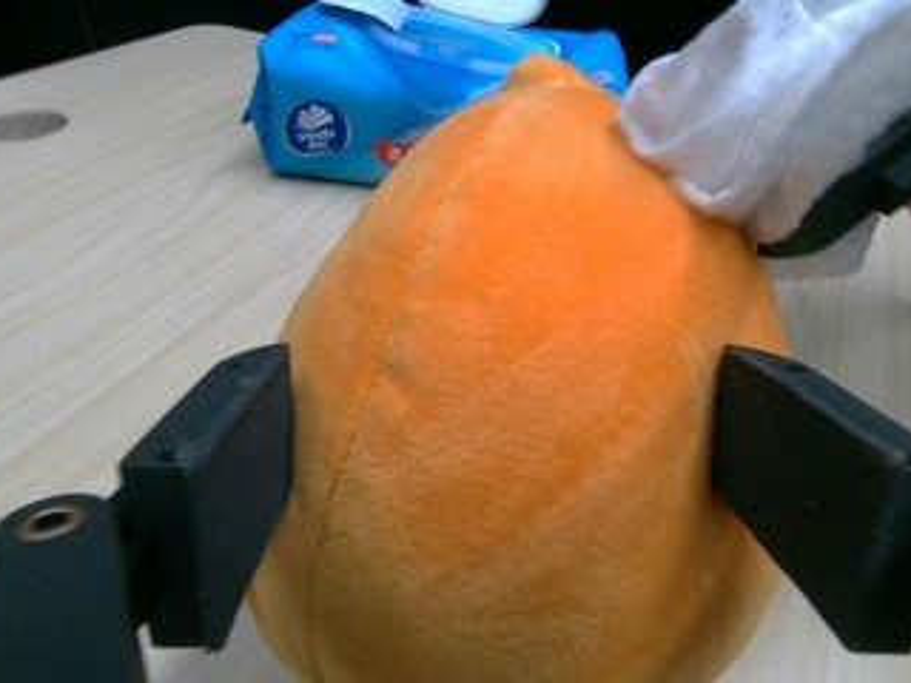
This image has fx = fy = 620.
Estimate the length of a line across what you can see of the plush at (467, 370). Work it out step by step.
Actual span ≈ 6.2 cm
Opposite edges: (294, 364), (715, 380)
Apparent span = sqrt((715 - 294)^2 + (380 - 364)^2) = 421 px
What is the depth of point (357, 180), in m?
0.333
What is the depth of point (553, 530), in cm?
7.6
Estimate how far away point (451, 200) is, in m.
0.086
